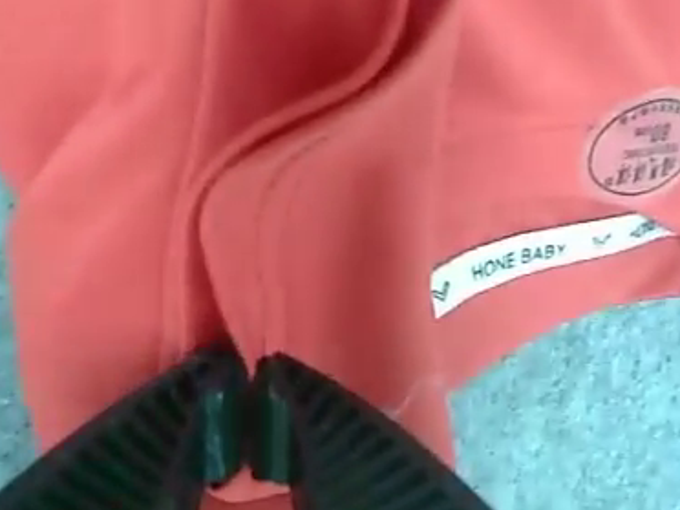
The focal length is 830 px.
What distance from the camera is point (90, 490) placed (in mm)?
93

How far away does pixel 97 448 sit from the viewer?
100 millimetres

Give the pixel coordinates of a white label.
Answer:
(549, 258)

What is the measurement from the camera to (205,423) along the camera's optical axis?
116 millimetres

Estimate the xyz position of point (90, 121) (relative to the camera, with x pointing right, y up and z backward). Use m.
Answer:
(-0.039, 0.021, -0.125)

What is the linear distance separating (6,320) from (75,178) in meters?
0.03

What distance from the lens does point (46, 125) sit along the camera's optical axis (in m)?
0.12

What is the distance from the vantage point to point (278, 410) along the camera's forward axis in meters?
0.12

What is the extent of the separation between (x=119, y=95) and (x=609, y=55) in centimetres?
9.8

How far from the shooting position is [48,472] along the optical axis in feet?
0.31

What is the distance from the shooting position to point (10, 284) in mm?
135

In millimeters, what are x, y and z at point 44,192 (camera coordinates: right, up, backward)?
(-47, 10, -128)

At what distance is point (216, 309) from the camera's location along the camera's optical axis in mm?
142

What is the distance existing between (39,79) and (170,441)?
58 millimetres
